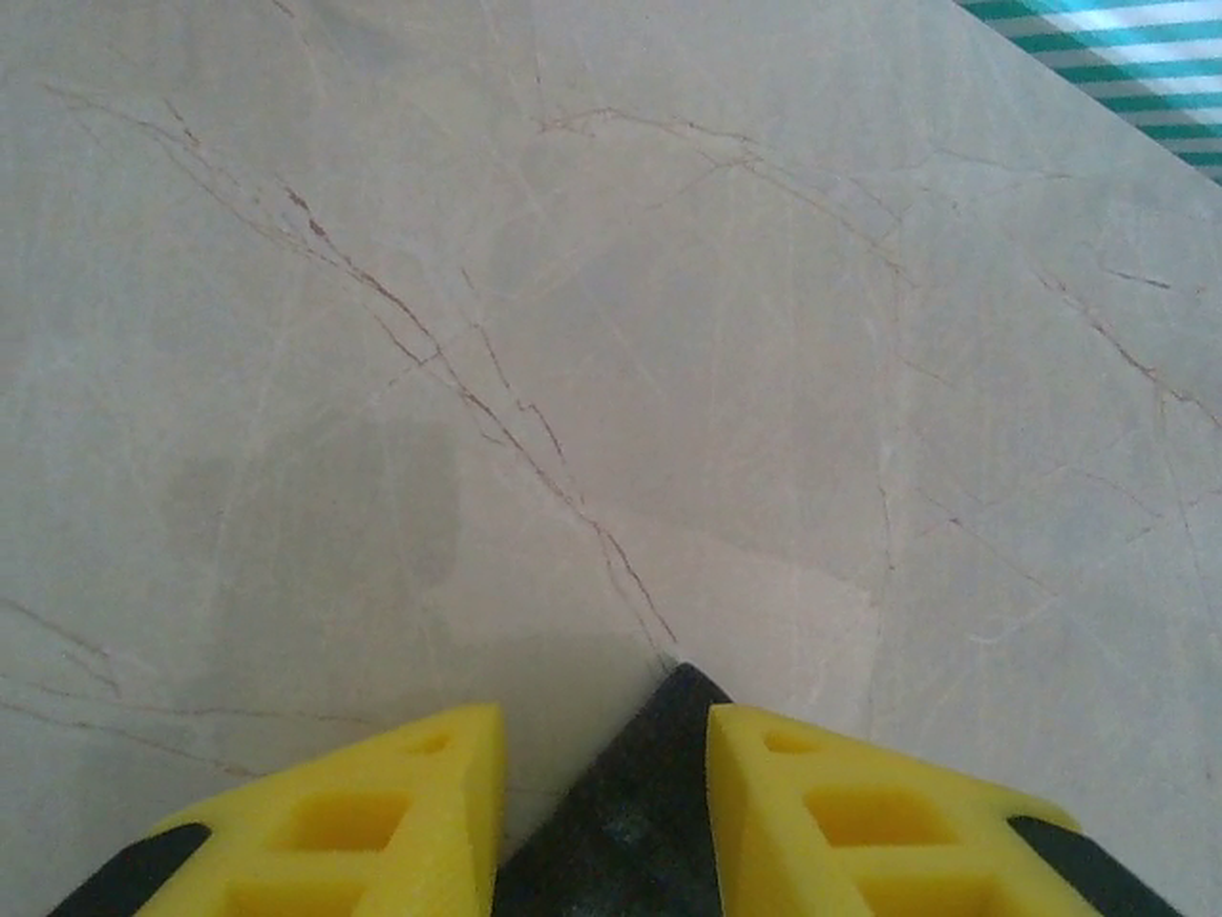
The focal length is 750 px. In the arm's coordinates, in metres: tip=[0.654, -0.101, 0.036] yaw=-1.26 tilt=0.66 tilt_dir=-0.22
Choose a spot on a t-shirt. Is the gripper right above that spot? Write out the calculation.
T-shirt: at (640, 822)
Where the gripper would land: (590, 734)
Gap right in the picture ≈ 0.006 m
Gap up in the picture ≈ -0.011 m
Picture right, in the arm's axes = (cos(yaw), sin(yaw)) = (cos(-1.26), sin(-1.26)) = (0.306, -0.952)
Picture up, in the arm's axes = (-sin(yaw), cos(yaw)) = (0.952, 0.306)
Move = gap right · picture right + gap up · picture up = 0.006 · (0.306, -0.952) + (-0.011) · (0.952, 0.306) = (-0.009, -0.009) m
New position = tip + move = (0.654, -0.101) + (-0.009, -0.009) = (0.645, -0.110) m
Length of the move = √((-0.009)² + (-0.009)²) = 0.013 m
Lined up (within 0.02 m)? 0.013 < 0.02, so yes
